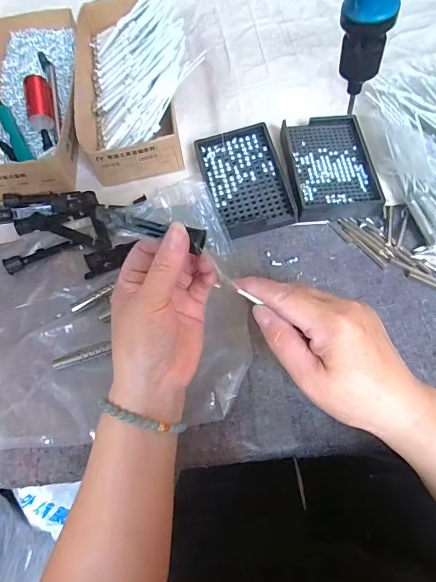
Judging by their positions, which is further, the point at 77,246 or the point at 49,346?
the point at 77,246

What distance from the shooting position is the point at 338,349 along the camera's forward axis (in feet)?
0.736

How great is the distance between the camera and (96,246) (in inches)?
16.70

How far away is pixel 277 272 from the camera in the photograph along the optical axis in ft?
1.295

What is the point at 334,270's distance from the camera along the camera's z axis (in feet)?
1.289

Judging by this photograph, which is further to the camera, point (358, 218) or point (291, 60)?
point (291, 60)

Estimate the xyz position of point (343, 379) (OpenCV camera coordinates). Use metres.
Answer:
(0.074, 0.052, 0.225)

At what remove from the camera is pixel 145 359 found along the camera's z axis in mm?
245

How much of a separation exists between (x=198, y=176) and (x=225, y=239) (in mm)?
72

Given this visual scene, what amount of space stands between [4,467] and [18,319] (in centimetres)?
13.7

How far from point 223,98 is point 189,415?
1.361 ft

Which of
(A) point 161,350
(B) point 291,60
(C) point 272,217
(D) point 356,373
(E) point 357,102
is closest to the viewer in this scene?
(D) point 356,373

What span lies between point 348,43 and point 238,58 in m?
0.355

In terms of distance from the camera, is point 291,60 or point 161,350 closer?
point 161,350

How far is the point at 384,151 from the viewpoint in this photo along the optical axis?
1.435 ft

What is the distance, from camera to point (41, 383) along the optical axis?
0.360m

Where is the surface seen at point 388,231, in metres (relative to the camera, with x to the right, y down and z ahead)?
(0.181, -0.063, 0.405)

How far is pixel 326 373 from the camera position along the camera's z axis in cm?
22.8

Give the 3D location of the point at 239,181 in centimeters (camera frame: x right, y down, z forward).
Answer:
(2.4, -12.5, 43.6)

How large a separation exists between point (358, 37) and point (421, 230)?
223mm

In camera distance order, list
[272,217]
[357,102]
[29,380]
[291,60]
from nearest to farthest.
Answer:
1. [29,380]
2. [272,217]
3. [357,102]
4. [291,60]

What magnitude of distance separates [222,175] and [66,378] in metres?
0.275

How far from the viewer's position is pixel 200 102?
0.520 metres
